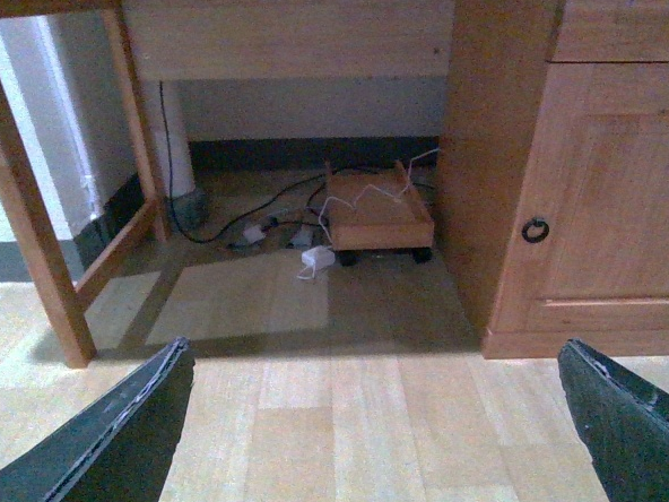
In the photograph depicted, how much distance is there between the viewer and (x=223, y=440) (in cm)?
70.7

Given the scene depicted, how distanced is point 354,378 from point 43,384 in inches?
21.98

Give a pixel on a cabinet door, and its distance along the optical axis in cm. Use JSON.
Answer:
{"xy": [617, 192], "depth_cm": 67.9}

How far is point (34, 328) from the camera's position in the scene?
931 mm

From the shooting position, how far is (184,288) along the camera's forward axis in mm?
1053

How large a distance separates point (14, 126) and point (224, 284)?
53.2 centimetres

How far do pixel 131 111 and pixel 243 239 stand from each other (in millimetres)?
419

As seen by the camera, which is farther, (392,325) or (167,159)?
(167,159)

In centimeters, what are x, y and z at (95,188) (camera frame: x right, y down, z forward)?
(-58.3, -15.3, 109.3)

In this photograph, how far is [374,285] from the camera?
1.066m

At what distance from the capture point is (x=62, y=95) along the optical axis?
96.8 cm

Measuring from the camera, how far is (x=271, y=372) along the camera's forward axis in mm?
833

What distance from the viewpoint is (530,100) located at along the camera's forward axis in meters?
0.651

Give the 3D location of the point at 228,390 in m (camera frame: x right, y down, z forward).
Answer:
(-0.187, 0.248, 0.795)

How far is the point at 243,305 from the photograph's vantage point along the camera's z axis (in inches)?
39.38

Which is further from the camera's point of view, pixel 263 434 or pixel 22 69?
pixel 22 69

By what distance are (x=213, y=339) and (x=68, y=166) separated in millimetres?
533

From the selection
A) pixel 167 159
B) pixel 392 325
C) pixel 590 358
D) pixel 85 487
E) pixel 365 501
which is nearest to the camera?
pixel 85 487
